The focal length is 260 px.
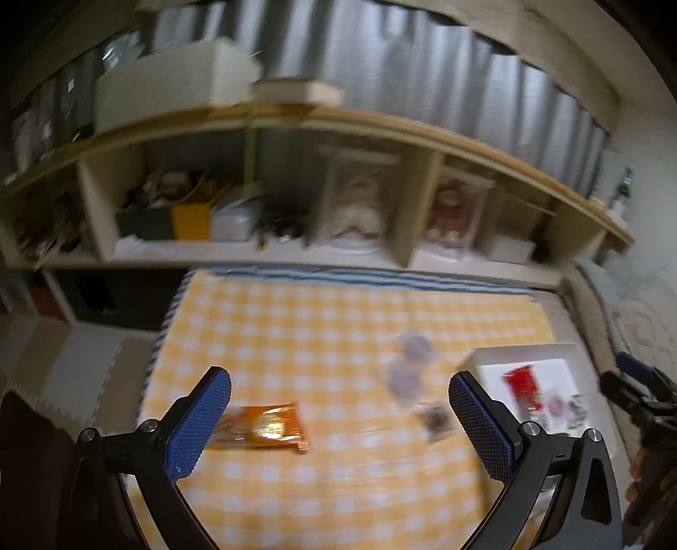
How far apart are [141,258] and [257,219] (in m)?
0.27

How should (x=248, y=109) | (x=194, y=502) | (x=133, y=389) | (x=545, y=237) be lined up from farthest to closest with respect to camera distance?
(x=545, y=237), (x=133, y=389), (x=248, y=109), (x=194, y=502)

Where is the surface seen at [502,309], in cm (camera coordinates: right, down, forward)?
(33.6, 3.3, 50.1)

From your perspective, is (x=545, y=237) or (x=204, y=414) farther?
(x=545, y=237)

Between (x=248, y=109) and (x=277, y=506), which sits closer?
(x=277, y=506)

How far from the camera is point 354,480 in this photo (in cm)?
26.0

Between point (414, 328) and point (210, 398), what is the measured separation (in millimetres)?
389

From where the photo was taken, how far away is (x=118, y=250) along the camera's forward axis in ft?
1.49

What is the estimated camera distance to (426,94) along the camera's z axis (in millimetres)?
533

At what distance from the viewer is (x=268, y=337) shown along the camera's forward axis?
378mm

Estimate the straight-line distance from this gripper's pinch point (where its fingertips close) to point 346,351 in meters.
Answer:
0.26

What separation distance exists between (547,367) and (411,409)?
33.1cm

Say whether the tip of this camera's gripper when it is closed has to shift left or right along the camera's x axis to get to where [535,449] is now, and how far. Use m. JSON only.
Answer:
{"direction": "right", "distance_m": 0.057}

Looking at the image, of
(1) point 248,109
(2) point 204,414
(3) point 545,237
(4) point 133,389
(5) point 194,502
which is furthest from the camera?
(3) point 545,237

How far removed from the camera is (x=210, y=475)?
225mm

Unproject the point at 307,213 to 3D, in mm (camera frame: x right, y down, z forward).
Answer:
(-83, -199, 661)

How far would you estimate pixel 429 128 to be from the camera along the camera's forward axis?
0.36 metres

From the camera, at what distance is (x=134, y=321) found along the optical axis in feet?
1.84

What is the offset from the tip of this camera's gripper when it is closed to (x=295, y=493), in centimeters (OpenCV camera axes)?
(-5.0, 18.3, 10.6)

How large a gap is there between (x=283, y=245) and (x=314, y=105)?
0.30 meters

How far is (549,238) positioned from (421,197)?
68.5 centimetres

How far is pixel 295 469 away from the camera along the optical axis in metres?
0.26

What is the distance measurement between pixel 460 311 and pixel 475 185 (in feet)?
0.89

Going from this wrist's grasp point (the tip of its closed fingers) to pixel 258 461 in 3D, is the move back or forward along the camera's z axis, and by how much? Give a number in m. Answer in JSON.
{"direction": "forward", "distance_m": 0.124}

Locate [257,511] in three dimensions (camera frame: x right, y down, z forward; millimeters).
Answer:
(-89, 232, 211)

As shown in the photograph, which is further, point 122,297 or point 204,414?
point 122,297

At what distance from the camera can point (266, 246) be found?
54.6 centimetres
